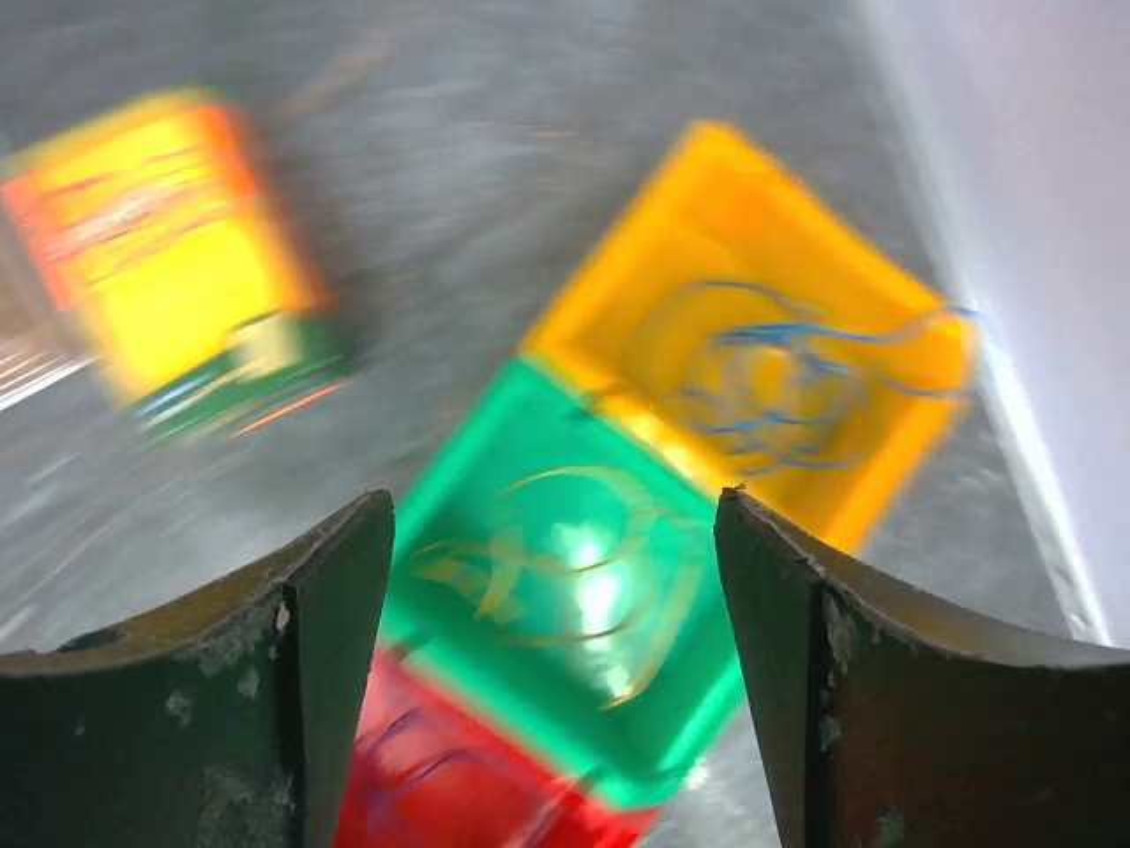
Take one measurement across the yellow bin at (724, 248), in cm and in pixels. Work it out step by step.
Real size ≈ 11.9 cm
Opposite edges: (673, 466), (850, 232)
Size in the image = √((850 - 673)² + (466 - 232)²) = 293 px
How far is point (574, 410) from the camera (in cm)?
26.8
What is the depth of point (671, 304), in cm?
34.6
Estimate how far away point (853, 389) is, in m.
0.351
